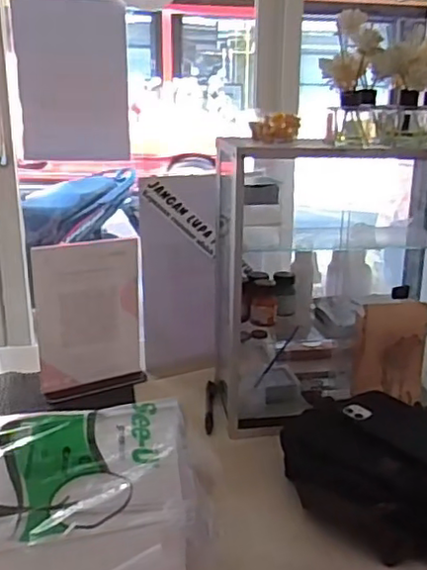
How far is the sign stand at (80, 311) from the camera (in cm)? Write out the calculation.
Opposite edges: (87, 241), (87, 396)
Real span ≈ 22.3 cm
Span in the image = 396 - 241 = 155 px
Focal length ≈ 620 px
Distance = focal length * real span / span in the image = 620 * 22.3 / 155 = 89.2 cm
